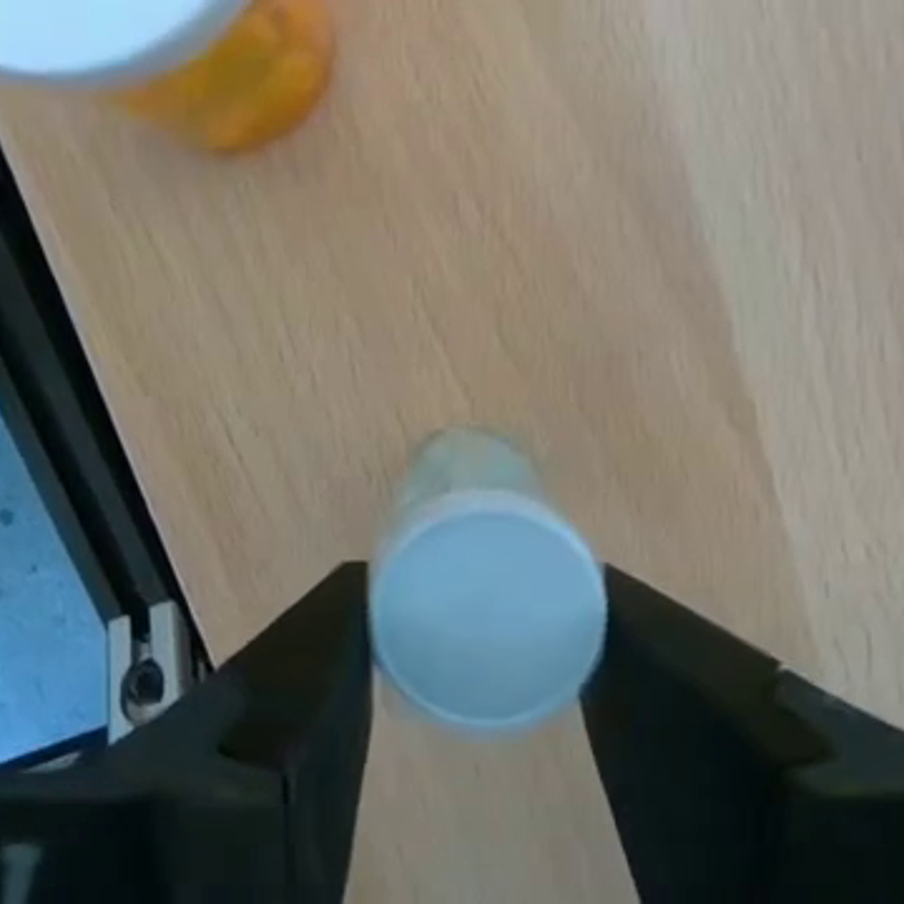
- camera-to-white cap located at x=485, y=568 distance: 0.09 m
- the bottle located at x=121, y=46 depth (from camera): 0.07 m
